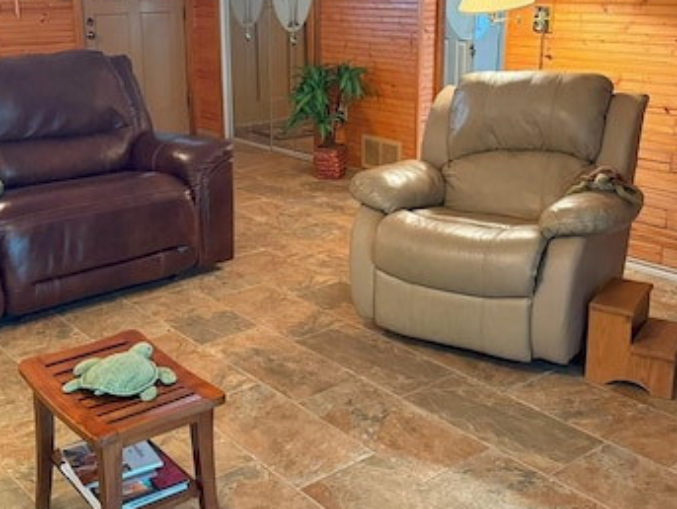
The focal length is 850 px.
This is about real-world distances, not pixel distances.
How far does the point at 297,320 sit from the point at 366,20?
2689 millimetres

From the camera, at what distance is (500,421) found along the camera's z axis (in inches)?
113

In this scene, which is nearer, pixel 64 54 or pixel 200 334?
pixel 200 334

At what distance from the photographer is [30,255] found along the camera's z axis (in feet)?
11.4

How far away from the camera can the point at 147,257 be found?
3.86 metres

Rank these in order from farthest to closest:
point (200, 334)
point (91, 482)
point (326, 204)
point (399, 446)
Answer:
point (326, 204)
point (200, 334)
point (399, 446)
point (91, 482)

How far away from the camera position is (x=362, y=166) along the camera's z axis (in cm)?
588

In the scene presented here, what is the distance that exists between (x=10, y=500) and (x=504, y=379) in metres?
1.69

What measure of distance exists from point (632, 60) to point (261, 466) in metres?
2.67

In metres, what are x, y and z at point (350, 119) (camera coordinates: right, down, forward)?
(0.08, -0.94, 5.87)

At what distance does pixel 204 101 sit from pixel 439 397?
4.83 meters

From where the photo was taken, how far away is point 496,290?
3.10 metres

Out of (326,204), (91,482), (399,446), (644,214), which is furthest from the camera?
(326,204)

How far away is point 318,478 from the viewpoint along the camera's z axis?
2543 millimetres

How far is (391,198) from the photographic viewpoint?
3.42 metres

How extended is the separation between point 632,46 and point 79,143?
105 inches

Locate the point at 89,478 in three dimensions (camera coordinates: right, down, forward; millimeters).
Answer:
(-628, 561, 2184)

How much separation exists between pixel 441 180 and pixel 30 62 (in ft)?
6.80

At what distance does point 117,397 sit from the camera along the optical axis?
2.04 metres

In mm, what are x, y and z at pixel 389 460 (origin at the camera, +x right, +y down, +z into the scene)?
(151, 613, 2634)

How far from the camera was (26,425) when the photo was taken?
2.82 meters

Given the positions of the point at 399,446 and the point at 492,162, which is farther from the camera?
the point at 492,162
